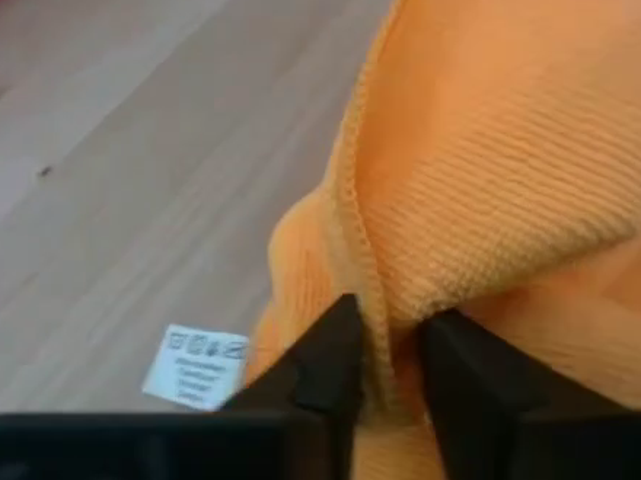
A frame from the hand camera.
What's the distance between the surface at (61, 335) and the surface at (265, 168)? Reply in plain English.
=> About 8.1 cm, straight-line.
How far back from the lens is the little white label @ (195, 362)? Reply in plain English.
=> It's 13.5 cm away.
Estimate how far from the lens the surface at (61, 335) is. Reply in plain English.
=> I'd say 14.5 cm.
